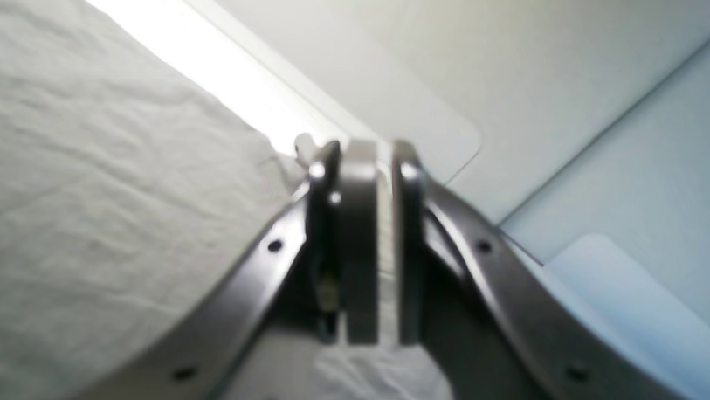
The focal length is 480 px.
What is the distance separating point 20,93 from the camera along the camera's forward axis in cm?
33.2

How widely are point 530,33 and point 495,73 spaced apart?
6.4cm

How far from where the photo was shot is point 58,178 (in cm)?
30.3

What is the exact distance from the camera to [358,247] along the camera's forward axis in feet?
0.316

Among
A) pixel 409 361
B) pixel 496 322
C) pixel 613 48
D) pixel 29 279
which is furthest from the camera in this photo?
pixel 613 48

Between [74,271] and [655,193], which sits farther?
[655,193]

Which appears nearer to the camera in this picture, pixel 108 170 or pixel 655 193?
pixel 108 170

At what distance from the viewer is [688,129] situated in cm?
62.2

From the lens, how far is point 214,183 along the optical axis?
394mm

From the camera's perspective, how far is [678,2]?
55.9 cm

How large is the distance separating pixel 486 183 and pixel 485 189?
1.0 centimetres

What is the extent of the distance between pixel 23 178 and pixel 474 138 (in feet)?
1.769

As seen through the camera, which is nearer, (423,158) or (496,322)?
(496,322)

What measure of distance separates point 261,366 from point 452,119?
0.634 m

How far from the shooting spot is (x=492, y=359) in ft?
0.232

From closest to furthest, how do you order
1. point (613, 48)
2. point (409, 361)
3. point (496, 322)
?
point (496, 322) < point (409, 361) < point (613, 48)

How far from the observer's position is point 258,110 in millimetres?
528

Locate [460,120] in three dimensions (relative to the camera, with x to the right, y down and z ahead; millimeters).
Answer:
(149, -112, 668)

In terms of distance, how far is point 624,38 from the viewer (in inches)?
23.10

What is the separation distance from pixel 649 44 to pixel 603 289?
37.2cm

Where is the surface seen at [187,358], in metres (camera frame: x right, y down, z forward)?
(-0.022, 0.021, 0.063)

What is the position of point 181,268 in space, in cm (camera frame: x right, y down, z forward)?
(-11.2, 4.5, 31.5)

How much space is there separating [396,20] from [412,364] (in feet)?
1.435
